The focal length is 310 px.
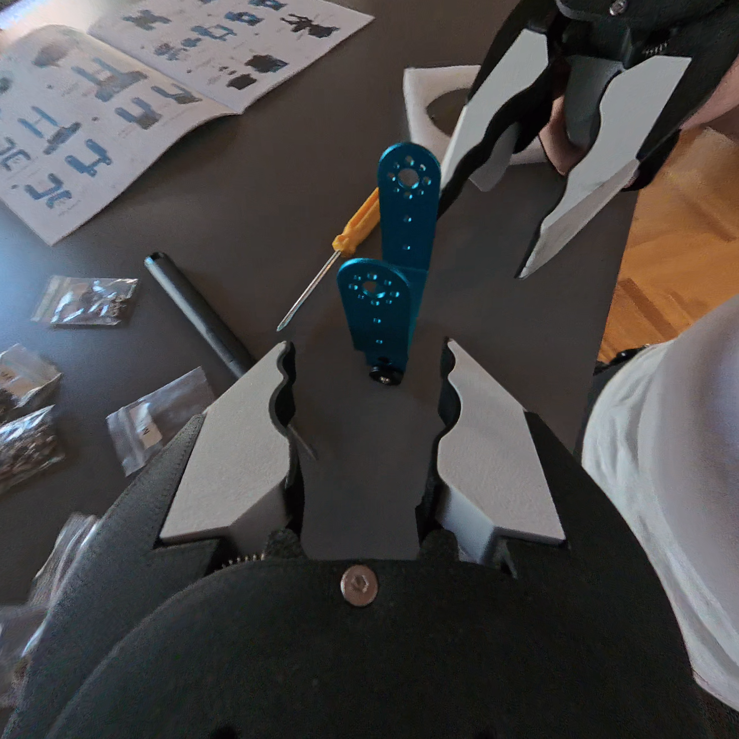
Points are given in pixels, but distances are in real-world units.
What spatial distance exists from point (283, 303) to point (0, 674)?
232 millimetres

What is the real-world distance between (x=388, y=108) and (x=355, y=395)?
28.2 cm

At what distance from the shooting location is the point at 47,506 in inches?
6.86

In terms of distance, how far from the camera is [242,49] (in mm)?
343

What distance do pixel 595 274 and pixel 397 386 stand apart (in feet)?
0.52

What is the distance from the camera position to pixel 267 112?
0.30 metres

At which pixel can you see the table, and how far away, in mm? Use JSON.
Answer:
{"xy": [224, 224], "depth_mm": 248}

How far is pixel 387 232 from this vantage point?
0.14 m

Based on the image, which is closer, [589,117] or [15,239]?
[589,117]

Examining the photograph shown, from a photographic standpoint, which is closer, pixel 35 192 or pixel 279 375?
pixel 279 375

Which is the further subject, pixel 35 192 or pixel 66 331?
pixel 35 192

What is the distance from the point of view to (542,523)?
0.06 m

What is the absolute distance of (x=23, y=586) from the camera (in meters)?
0.16

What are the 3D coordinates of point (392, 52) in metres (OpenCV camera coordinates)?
(0.024, -0.334, 0.327)

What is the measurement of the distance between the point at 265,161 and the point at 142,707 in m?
0.33

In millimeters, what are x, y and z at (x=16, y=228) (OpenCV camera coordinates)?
(-294, -118, 259)

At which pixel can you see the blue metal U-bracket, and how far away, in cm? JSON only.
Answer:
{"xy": [400, 248], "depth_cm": 14.5}

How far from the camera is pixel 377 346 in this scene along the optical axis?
0.468 ft

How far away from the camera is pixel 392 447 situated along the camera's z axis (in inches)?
6.94

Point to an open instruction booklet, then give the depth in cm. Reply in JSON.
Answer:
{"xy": [120, 100], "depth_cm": 29.8}
